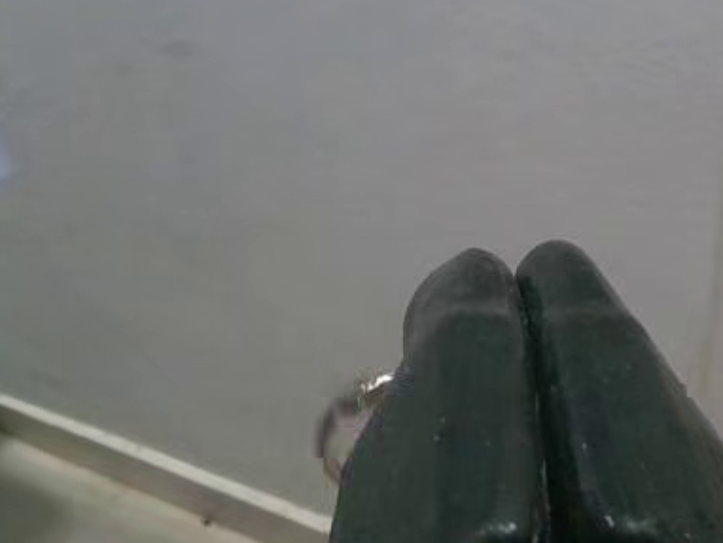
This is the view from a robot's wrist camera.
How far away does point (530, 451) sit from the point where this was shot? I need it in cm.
approx. 6.1 cm
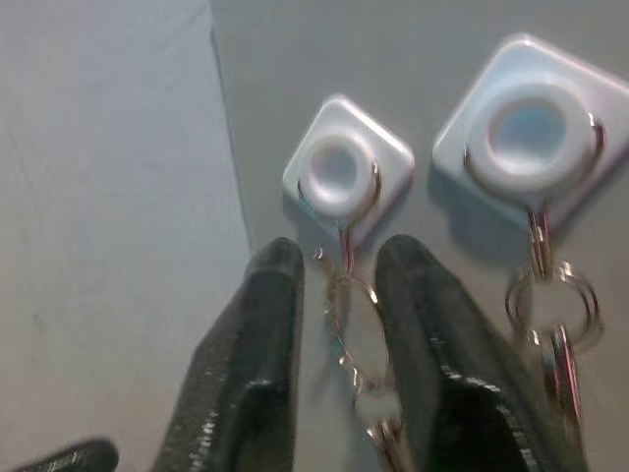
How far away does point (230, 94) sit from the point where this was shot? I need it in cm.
approx. 15.2 cm
